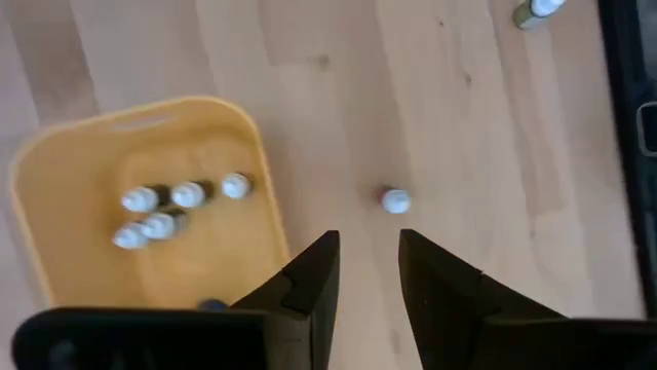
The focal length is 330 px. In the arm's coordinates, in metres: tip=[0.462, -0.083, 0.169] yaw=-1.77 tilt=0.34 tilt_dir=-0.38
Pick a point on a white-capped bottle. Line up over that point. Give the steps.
White-capped bottle: at (145, 198)
Going straight down, the gripper lands at: (331, 209)
Error right in the image ≈ -0.136 m
Error up in the image ≈ 0.011 m
Image right, in the arm's axes = (cos(yaw), sin(yaw)) = (cos(-1.77), sin(-1.77)) = (-0.198, -0.980)
Image up, in the arm's axes = (-sin(yaw), cos(yaw)) = (0.980, -0.198)
Move = error right × image right + error up × image up = -0.136 × (-0.198, -0.980) + 0.011 × (0.980, -0.198) = (0.038, 0.131) m
Goal = tip + move = (0.462, -0.083) + (0.038, 0.131) = (0.500, 0.048) m
Distance to move = √(0.038² + 0.131²) = 0.136 m
Lined up to begin with (within 0.02 m)? 0.136 ≥ 0.02, so no
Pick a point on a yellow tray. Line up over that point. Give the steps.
Yellow tray: at (169, 143)
Going straight down, the gripper lands at: (331, 209)
Error right in the image ≈ -0.126 m
Error up in the image ≈ 0.053 m
Image right, in the arm's axes = (cos(yaw), sin(yaw)) = (cos(-1.77), sin(-1.77)) = (-0.198, -0.980)
Image up, in the arm's axes = (-sin(yaw), cos(yaw)) = (0.980, -0.198)
Move = error right × image right + error up × image up = -0.126 × (-0.198, -0.980) + 0.053 × (0.980, -0.198) = (0.077, 0.113) m
Goal = tip + move = (0.462, -0.083) + (0.077, 0.113) = (0.539, 0.030) m
Distance to move = √(0.077² + 0.113²) = 0.137 m
Lined up to begin with (within 0.02 m)? 0.137 ≥ 0.02, so no
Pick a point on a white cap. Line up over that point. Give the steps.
White cap: at (236, 184)
Going straight down, the gripper lands at: (331, 209)
Error right in the image ≈ -0.070 m
Error up in the image ≈ 0.022 m
Image right, in the arm's axes = (cos(yaw), sin(yaw)) = (cos(-1.77), sin(-1.77)) = (-0.198, -0.980)
Image up, in the arm's axes = (-sin(yaw), cos(yaw)) = (0.980, -0.198)
Move = error right × image right + error up × image up = -0.070 × (-0.198, -0.980) + 0.022 × (0.980, -0.198) = (0.035, 0.064) m
Goal = tip + move = (0.462, -0.083) + (0.035, 0.064) = (0.497, -0.019) m
Distance to move = √(0.035² + 0.064²) = 0.073 m
Lined up to begin with (within 0.02 m)? 0.073 ≥ 0.02, so no
